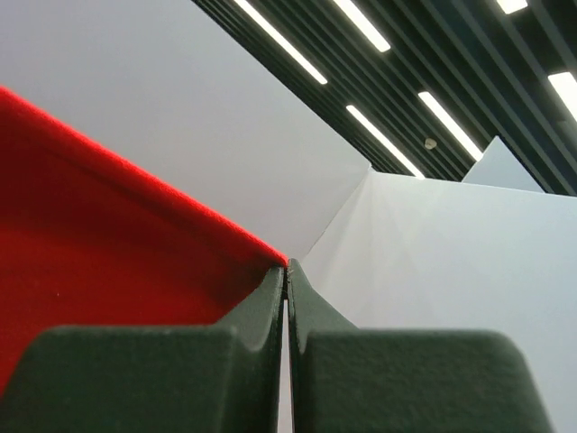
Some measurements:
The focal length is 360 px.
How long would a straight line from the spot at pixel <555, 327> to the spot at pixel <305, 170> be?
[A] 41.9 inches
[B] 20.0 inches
[B]

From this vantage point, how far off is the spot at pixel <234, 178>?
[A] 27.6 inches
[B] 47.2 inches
[A]

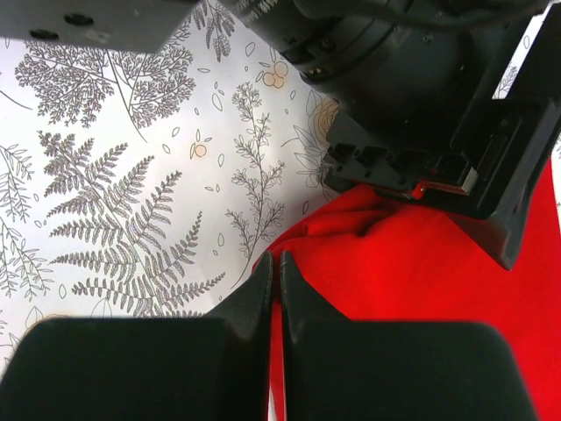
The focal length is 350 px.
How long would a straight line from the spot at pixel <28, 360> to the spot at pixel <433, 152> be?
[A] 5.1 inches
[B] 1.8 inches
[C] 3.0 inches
[A]

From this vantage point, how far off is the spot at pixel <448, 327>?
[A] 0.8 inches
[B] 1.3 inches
[B]

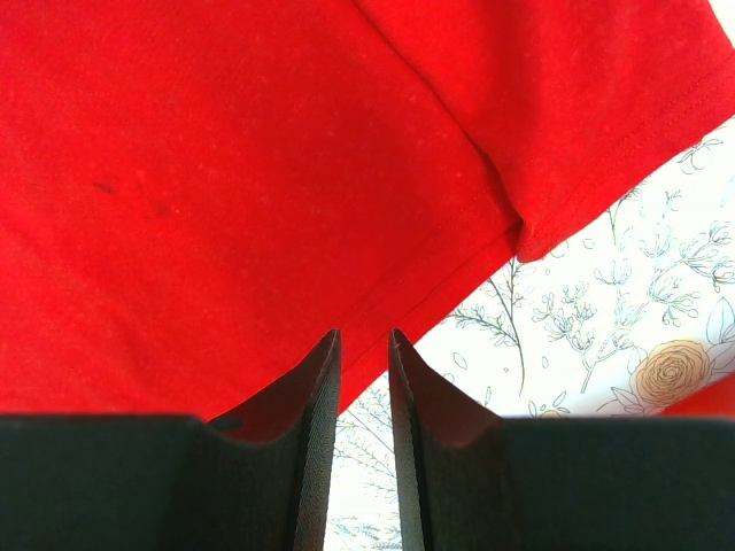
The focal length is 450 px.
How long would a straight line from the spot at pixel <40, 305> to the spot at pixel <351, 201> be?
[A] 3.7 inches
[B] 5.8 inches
[B]

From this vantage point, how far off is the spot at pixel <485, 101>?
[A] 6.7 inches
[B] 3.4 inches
[A]

